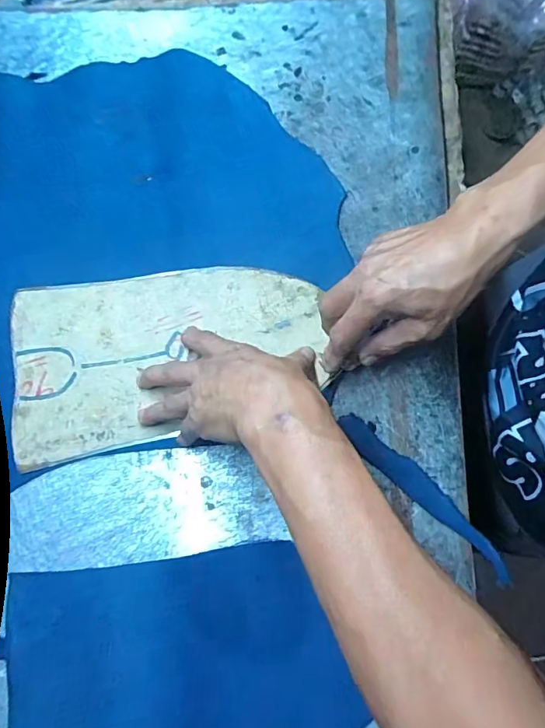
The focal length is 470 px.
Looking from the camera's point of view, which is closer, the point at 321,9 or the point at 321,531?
the point at 321,531

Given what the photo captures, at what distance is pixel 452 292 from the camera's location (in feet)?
1.038

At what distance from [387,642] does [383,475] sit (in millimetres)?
203

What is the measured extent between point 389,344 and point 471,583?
0.193 meters

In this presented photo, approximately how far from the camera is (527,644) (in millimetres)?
1175

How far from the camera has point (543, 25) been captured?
4.730 feet

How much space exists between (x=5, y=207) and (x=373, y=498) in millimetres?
452

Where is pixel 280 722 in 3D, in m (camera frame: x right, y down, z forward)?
(0.006, 0.257, 0.339)

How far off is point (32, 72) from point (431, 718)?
672 millimetres

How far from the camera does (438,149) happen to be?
473 mm

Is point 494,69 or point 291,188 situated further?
point 494,69

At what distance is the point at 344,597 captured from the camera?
212 mm

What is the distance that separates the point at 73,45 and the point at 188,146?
207 millimetres

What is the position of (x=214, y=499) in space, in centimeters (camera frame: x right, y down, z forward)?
(-4.8, 11.2, 39.1)

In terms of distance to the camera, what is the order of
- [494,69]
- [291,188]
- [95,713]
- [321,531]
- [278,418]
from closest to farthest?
[321,531]
[278,418]
[95,713]
[291,188]
[494,69]

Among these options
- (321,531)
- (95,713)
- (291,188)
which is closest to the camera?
(321,531)

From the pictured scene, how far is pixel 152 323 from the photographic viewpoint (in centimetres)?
43.5

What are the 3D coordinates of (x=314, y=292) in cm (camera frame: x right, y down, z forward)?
(3.9, -6.6, 44.0)

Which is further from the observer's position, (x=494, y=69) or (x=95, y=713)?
(x=494, y=69)

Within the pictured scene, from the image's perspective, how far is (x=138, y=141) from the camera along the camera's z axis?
489mm

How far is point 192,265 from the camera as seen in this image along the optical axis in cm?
44.9

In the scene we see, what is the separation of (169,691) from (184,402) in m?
0.211

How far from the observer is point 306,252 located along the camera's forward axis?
17.83 inches
